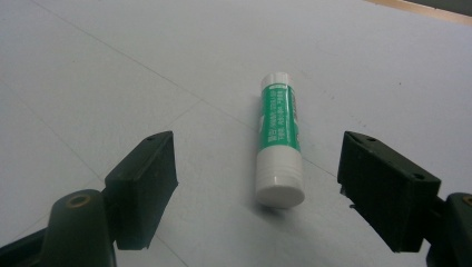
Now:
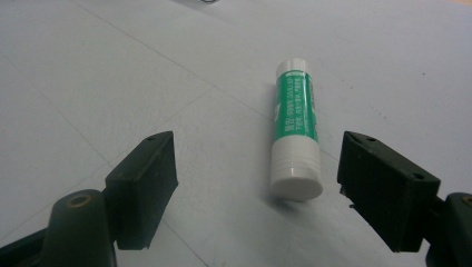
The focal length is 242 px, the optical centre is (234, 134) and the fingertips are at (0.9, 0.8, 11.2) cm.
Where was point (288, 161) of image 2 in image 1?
[271, 170]
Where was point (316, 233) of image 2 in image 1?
[301, 238]
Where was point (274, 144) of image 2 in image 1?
[258, 154]
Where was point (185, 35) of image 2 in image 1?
[173, 50]
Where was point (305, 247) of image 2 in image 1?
[290, 252]
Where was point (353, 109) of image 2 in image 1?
[334, 119]
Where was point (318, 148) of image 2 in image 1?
[301, 157]
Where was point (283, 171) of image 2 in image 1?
[267, 180]
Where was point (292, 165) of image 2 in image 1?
[275, 174]
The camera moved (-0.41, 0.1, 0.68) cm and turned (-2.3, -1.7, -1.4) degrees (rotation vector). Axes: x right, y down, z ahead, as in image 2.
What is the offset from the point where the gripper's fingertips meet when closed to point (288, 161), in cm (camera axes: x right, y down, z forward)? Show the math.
Same point in image 1: (271, 170)
Lens distortion: small
Corrected for the turn = (271, 170) rotated by (2.3, 1.7, 1.4) degrees = (277, 161)
Parallax in x = 277 - 288 = -11 px
Pixels from centre = 277 - 234 = 43 px
Depth = (focal length * move right - pixels from centre * move ahead) / parallax = (242 * (-0.41) - 43 * 0.68) / (-11) = (-99.22 - 29.24) / (-11) = -128.46 / (-11) = 11.7 cm
Right of the camera = (x - centre x) * depth / focal length = (288 - 234) * 11.7 / 242 = 2.6 cm
Down from the camera = (y - centre y) * depth / focal length = (161 - 134) * 11.7 / 242 = 1.3 cm
Offset = (right, down, depth) - fingertips = (2.6, 1.3, 11.7) - (0.9, 0.8, 11.2) = (1.7, 0.5, 0.5) cm
Would closing now pinch that exact spot? yes
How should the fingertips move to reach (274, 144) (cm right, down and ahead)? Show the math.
Same point in image 1: (258, 154)
Lens distortion: small
Corrected for the turn = (258, 154) rotated by (2.3, 1.7, 1.4) degrees = (265, 145)
Parallax in x = 265 - 274 = -9 px, too small to triangulate
Depth: about 13.4 cm
Right of the camera = (x - centre x) * depth / focal length = (274 - 234) * 13.4 / 242 = 2.2 cm
Down from the camera = (y - centre y) * depth / focal length = (144 - 134) * 13.4 / 242 = 0.6 cm
Offset = (right, down, depth) - fingertips = (2.2, 0.6, 13.4) - (0.9, 0.8, 11.2) = (1.3, -0.2, 2.2) cm
Would closing now pinch that exact spot? no
